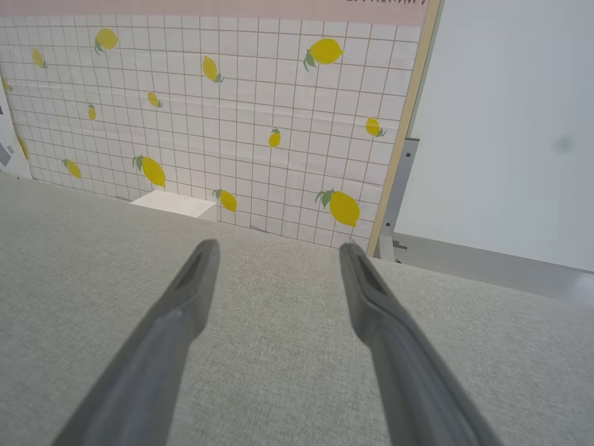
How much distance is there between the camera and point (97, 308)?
0.650ft

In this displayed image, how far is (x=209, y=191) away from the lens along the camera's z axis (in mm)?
886

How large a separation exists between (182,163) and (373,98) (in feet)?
1.773

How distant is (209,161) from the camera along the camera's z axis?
0.846 metres

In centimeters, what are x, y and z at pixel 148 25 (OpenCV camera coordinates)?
(-36.9, -49.6, 72.1)

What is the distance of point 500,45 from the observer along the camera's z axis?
2.340ft

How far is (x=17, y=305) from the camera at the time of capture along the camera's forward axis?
0.188 metres

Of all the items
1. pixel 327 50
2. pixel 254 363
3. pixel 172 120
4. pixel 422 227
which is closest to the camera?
pixel 254 363

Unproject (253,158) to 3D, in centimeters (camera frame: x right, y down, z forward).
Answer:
(-11.4, -17.3, 80.9)

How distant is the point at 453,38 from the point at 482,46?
0.220 feet

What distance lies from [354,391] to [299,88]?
0.674m

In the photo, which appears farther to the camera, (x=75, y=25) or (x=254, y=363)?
(x=75, y=25)

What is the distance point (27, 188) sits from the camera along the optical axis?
1.220 feet

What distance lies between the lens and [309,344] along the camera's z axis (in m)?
0.200

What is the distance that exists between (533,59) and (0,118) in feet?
5.293

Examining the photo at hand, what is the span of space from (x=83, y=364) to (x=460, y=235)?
97.0 centimetres

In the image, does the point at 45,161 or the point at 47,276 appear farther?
the point at 45,161

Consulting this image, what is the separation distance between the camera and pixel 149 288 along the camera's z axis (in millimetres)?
223

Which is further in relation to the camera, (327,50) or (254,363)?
(327,50)

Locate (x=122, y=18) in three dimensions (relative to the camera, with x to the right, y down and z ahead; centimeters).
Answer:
(-44.5, -52.4, 72.7)

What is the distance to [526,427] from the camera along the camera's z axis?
169 millimetres

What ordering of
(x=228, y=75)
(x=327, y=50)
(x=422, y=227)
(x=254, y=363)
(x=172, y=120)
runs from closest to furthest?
(x=254, y=363), (x=327, y=50), (x=228, y=75), (x=172, y=120), (x=422, y=227)

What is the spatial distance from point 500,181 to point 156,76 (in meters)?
0.943
